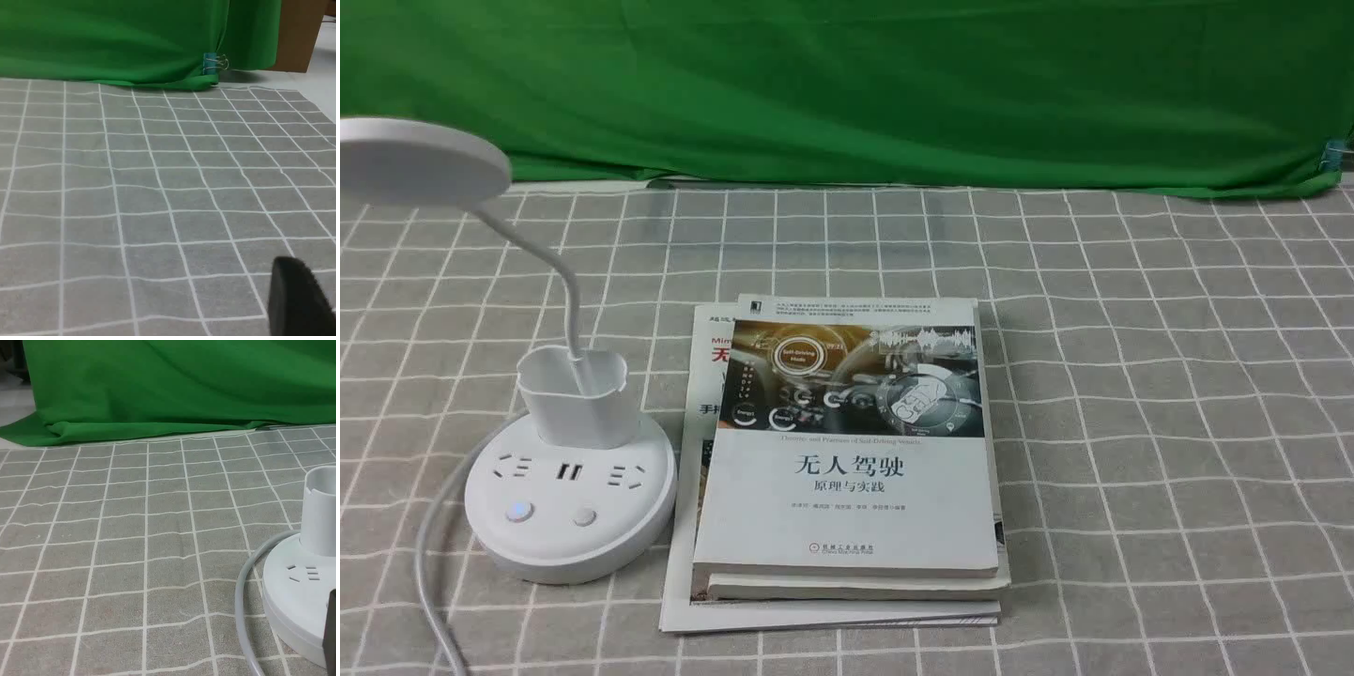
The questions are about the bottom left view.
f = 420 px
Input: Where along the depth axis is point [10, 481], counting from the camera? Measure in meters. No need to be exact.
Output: roughly 0.54 meters
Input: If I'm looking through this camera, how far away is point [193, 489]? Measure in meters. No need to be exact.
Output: roughly 0.49 meters
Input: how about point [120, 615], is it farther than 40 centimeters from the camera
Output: no
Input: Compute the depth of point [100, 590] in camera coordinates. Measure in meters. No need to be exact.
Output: roughly 0.36 meters
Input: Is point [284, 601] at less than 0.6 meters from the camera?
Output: yes
